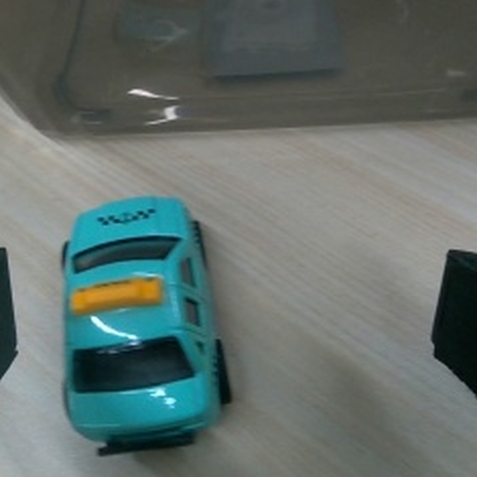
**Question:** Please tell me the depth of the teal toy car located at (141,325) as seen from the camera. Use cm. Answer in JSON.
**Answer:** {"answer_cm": 9.9}

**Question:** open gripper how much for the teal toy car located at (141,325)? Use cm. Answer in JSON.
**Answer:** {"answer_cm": 3.6}

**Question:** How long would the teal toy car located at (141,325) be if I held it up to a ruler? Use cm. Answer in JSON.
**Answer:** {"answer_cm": 6.4}

